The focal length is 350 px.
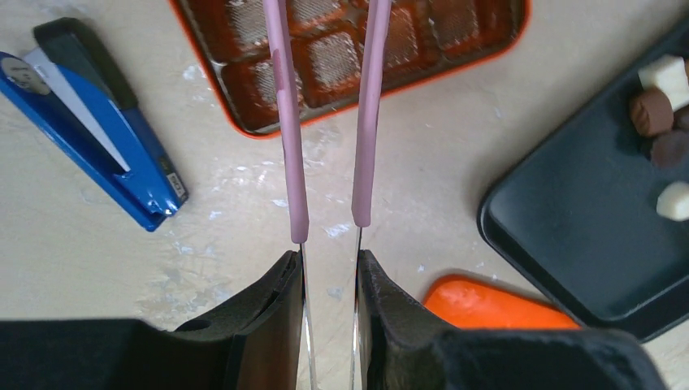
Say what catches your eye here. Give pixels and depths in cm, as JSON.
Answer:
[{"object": "blue stapler", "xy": [106, 154], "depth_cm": 25.5}]

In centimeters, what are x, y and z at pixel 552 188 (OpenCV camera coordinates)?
(17.0, -0.8, 29.1)

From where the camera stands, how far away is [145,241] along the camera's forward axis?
31.5 centimetres

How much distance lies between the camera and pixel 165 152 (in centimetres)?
27.6

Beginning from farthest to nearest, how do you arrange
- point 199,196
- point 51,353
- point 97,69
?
point 199,196 > point 97,69 > point 51,353

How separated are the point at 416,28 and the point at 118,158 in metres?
0.235

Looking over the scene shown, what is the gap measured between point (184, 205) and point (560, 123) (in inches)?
12.37

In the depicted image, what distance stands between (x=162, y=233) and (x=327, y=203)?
151 mm

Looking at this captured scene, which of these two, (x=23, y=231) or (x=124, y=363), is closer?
(x=124, y=363)

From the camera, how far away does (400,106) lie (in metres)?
0.264

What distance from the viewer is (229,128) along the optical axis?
0.890ft

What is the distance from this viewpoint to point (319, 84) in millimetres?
252

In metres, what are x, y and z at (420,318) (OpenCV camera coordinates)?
(0.016, 0.027, 0.078)

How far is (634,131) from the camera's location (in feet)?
0.885

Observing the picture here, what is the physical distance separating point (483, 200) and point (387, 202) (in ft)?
0.252

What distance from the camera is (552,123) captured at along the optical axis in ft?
0.883

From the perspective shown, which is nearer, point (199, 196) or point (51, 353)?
point (51, 353)

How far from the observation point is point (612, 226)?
30.6 cm
